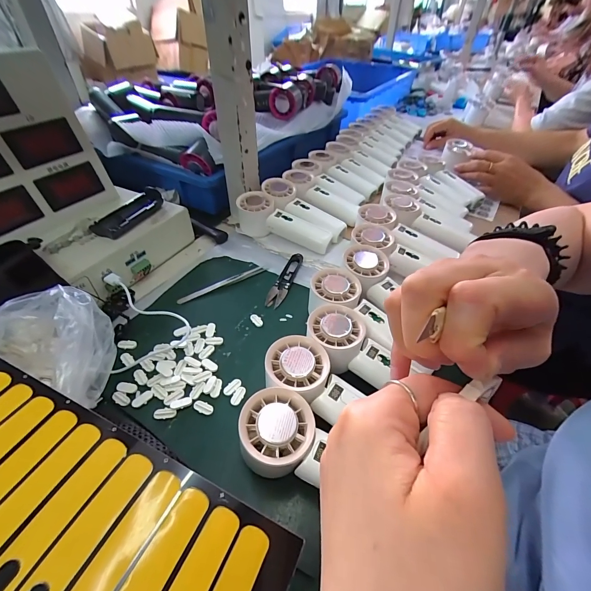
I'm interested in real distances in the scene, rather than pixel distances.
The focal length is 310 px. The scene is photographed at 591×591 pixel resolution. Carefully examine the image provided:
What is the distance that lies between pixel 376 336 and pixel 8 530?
0.290 m

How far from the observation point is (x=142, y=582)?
14.8 cm

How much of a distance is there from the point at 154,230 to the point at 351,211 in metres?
0.312

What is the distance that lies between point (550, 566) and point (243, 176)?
1.690 ft

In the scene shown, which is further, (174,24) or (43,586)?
(174,24)

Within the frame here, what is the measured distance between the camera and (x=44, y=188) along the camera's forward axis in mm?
400

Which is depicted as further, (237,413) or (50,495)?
(237,413)

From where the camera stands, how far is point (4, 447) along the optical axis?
0.182m

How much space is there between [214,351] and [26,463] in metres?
0.183

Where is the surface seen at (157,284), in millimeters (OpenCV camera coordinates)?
(-188, -14, 421)

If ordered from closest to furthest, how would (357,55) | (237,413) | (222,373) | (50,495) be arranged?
(50,495) < (237,413) < (222,373) < (357,55)

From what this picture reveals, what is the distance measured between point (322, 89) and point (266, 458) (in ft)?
2.650

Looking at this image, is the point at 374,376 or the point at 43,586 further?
the point at 374,376

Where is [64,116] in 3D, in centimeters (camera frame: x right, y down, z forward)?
(-30.3, -23.5, 40.5)

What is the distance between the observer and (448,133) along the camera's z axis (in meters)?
0.813

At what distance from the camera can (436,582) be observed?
0.262ft

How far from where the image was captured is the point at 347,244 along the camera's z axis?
1.644 feet

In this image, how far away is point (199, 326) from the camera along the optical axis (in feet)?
1.197

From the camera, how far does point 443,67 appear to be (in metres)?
1.847

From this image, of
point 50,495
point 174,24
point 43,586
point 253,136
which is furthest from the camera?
point 174,24

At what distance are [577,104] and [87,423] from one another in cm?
114.1

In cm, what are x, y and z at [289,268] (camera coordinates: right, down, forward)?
(-0.9, -3.9, 44.6)

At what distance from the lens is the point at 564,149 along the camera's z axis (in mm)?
733
